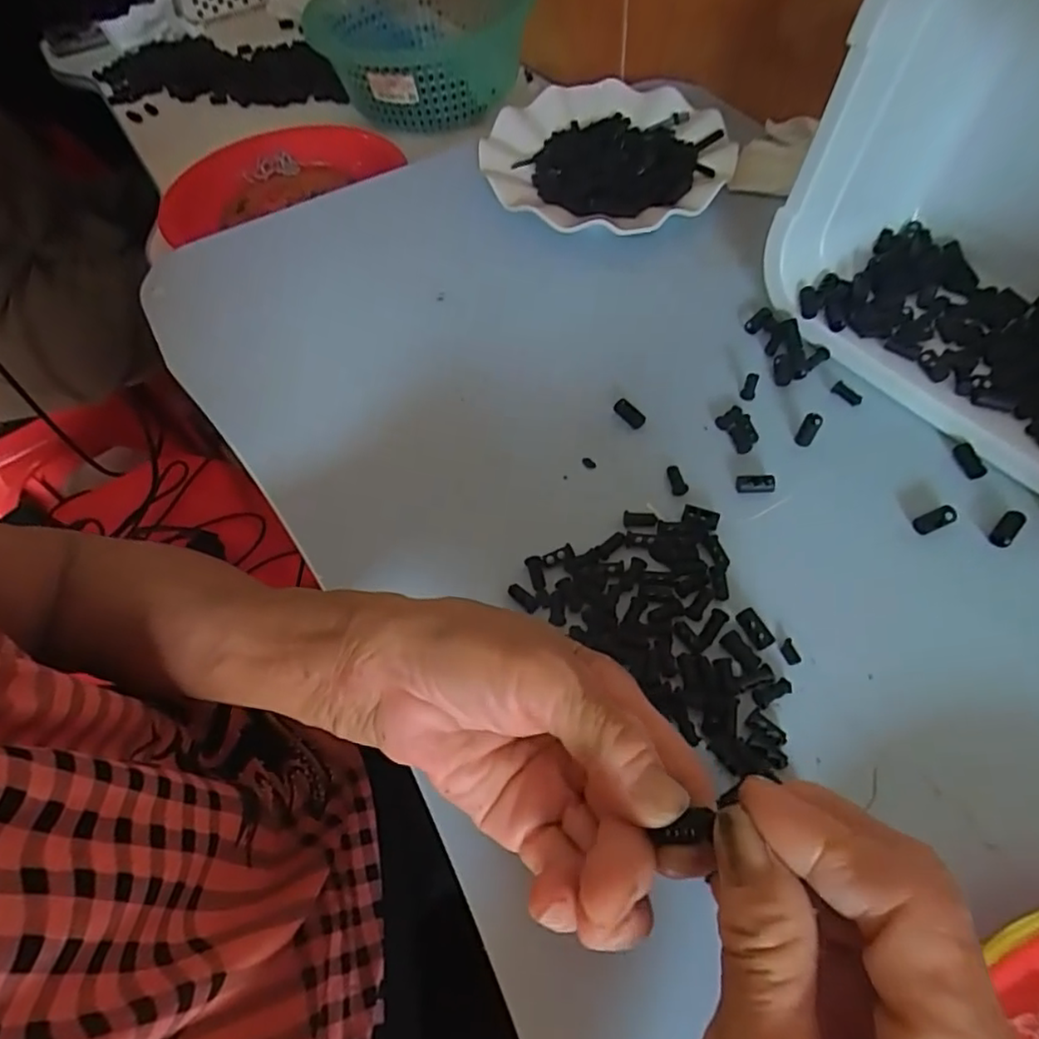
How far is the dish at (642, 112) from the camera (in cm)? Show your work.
Edges: (478, 147), (738, 160)
Physical size ≈ 19.5 cm
Apparent size = √((738 − 478)² + (160 − 147)²) = 260 px
Focal length ≈ 630 px
Depth = focal length × physical size / apparent size = 630 × 19.5 / 260 = 47.2 cm
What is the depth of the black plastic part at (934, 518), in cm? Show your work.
Edges: (914, 529), (955, 510)
Physical size ≈ 2.2 cm
Apparent size = √((955 − 914)² + (529 − 510)²) = 45 px
Depth = focal length × physical size / apparent size = 630 × 2.2 / 45 = 30.8 cm
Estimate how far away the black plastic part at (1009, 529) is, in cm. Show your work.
Edges: (1019, 511), (994, 546)
Physical size ≈ 2.0 cm
Apparent size = √((1019 − 994)² + (546 − 511)²) = 43 px
Depth = focal length × physical size / apparent size = 630 × 2.0 / 43 = 29.3 cm
